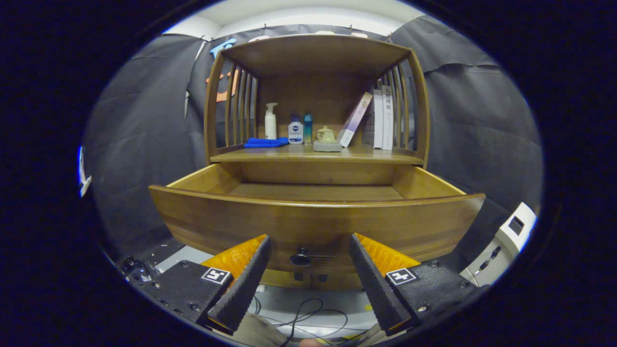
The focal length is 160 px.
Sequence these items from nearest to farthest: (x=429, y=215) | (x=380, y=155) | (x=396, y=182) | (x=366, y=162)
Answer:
(x=429, y=215) < (x=366, y=162) < (x=380, y=155) < (x=396, y=182)

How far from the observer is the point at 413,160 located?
318mm

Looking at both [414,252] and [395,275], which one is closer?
[395,275]

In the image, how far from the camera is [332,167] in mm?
453

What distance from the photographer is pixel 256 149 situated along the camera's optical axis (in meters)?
0.478

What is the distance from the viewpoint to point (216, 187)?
0.355 meters

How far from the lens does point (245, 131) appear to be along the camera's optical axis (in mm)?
570

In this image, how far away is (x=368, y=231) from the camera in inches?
5.72

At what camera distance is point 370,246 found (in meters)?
0.117

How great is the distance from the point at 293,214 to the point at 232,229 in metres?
0.082

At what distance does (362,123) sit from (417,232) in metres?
0.565

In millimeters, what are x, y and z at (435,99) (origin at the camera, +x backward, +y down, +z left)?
(-624, -528, -757)

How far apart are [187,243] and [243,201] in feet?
0.576

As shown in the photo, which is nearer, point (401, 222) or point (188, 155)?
point (401, 222)

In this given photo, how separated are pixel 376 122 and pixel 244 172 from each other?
468 millimetres

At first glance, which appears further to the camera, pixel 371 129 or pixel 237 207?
pixel 371 129

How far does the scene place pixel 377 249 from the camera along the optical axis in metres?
0.109

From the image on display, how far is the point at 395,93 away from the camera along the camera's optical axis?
40.6 cm

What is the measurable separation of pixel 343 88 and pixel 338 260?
69.1 cm

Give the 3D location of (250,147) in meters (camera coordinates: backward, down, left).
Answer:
(-0.533, -0.107, 0.207)

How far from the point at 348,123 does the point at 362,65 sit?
280 mm

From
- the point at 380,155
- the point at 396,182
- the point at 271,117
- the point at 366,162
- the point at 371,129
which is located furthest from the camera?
the point at 271,117

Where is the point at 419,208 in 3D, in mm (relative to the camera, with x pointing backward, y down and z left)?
(-135, 41, -117)
